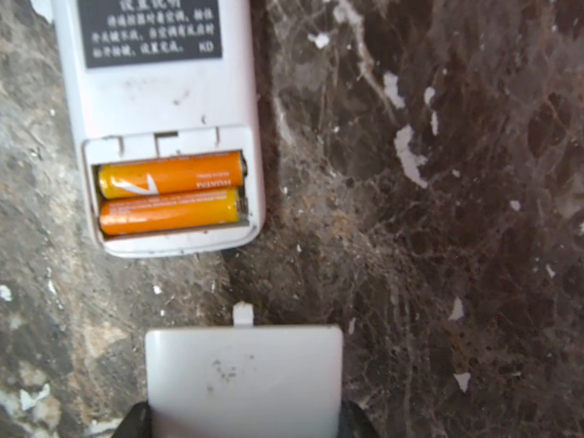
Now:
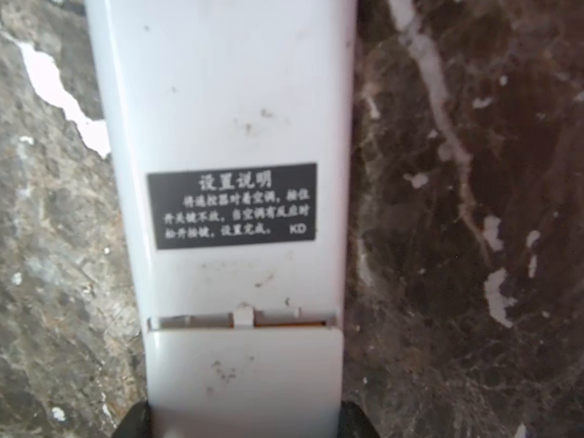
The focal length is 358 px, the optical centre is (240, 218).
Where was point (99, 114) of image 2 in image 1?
out of view
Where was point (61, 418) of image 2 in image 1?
[8, 297]
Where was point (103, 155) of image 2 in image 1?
[49, 20]
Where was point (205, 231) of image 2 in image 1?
[127, 50]
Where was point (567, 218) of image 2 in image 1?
[455, 75]
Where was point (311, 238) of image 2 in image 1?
[219, 55]
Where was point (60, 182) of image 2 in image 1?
[12, 46]
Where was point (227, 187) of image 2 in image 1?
[143, 7]
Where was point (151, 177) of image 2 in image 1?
[79, 0]
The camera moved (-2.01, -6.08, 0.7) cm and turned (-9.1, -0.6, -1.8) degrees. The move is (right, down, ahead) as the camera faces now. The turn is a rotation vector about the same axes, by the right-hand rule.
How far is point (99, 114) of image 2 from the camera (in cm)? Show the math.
In image 1: out of view, so can't triangulate
Estimated depth ≈ 9.1 cm
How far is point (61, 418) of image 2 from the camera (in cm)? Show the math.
In image 1: (8, 297)
Lens distortion: small, but non-square pixels can throw off triangulation
Estimated depth ≈ 12.3 cm
